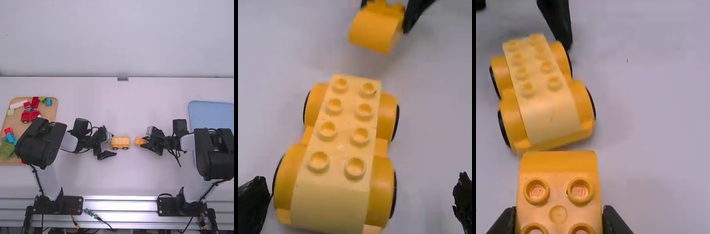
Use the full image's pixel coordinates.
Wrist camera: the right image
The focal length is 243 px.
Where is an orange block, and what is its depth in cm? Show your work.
Location: (558, 167)
Edge pixels: (516, 213), (602, 213)
Span in pixels = 602 − 516 = 86 px
True span ≈ 3.1 cm
Distance from the camera = focal length × true span / span in pixels = 243 × 3.1 / 86 = 8.8 cm
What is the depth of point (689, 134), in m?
0.160
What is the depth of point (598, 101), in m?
0.185
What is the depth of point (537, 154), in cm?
10.6
